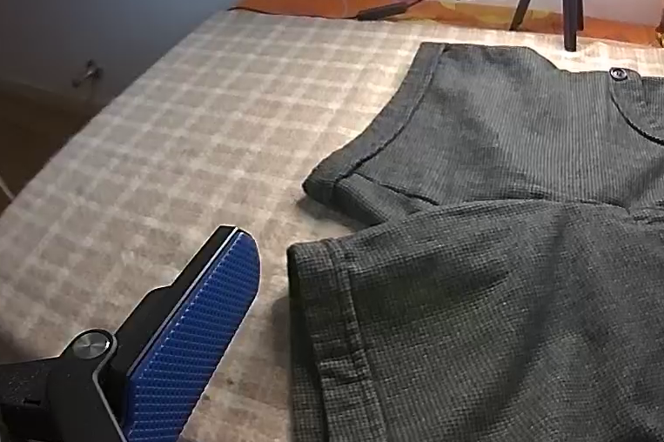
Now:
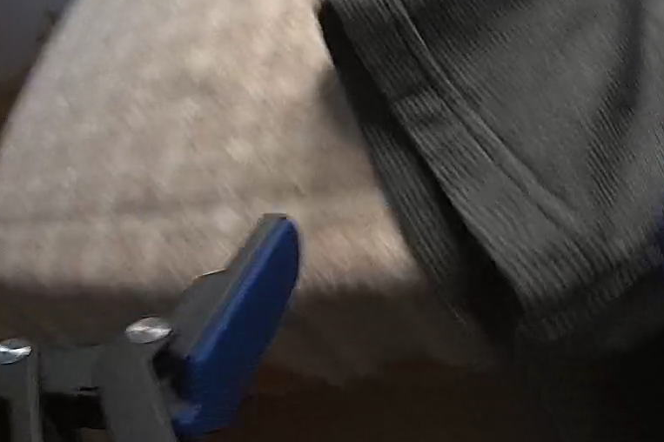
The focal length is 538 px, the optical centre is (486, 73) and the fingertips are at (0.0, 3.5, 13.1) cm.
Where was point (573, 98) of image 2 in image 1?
[445, 404]
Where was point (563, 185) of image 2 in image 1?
out of view
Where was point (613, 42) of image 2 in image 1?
[496, 367]
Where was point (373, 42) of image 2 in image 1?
[316, 301]
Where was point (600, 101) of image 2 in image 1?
[461, 414]
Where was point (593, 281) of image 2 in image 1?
out of view
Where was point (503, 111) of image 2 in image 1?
[394, 393]
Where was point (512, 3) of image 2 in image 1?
[436, 306]
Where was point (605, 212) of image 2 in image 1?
out of view
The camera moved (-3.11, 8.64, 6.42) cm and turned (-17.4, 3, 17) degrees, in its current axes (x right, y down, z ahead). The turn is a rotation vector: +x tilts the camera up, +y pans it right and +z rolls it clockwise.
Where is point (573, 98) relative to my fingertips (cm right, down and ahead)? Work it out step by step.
Same point in image 1: (445, 404)
Lens distortion: too large to triangulate
Estimated depth ≈ 22.2 cm
Right of the camera = (x − centre x) × depth / focal length = (573 − 486) × 22.2 / 538 = 3.6 cm
Down from the camera = (y − centre y) × depth / focal length = (98 − 73) × 22.2 / 538 = 1.0 cm
Offset = (right, down, depth) − fingertips = (3.6, 1.0, 22.2) − (0.0, 3.5, 13.1) = (3.6, -2.5, 9.1) cm
Between the fingers? no
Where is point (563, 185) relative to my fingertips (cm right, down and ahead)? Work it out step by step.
Same point in image 1: out of view, so can't triangulate
Estimated depth ≈ 18.8 cm
Right of the camera = (x − centre x) × depth / focal length = (563 − 486) × 18.8 / 538 = 2.7 cm
Down from the camera = (y − centre y) × depth / focal length = (185 − 73) × 18.8 / 538 = 3.9 cm
Offset = (right, down, depth) − fingertips = (2.7, 3.9, 18.8) − (0.0, 3.5, 13.1) = (2.7, 0.4, 5.7) cm
Between the fingers? no
